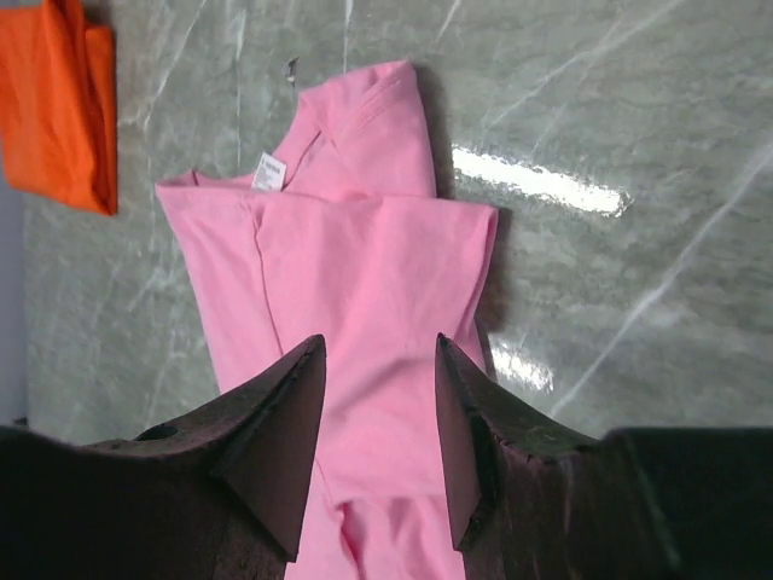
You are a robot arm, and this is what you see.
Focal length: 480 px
Between the pink t-shirt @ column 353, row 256 and the white care label, my fingertips are closest to the pink t-shirt.
